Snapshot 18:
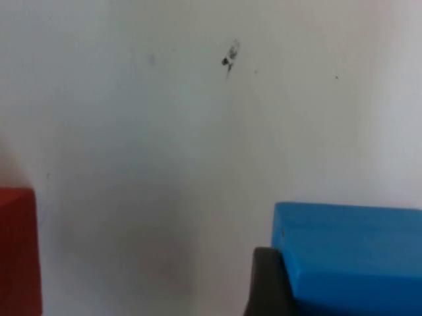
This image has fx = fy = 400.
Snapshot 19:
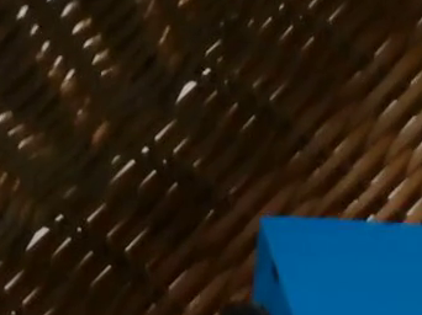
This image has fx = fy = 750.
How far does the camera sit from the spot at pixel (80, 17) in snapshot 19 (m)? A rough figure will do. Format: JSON {"answer_m": 0.16}
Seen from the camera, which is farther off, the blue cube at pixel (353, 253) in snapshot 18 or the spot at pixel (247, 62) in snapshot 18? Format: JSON {"answer": "spot at pixel (247, 62) in snapshot 18"}
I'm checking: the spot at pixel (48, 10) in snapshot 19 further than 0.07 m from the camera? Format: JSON {"answer": true}
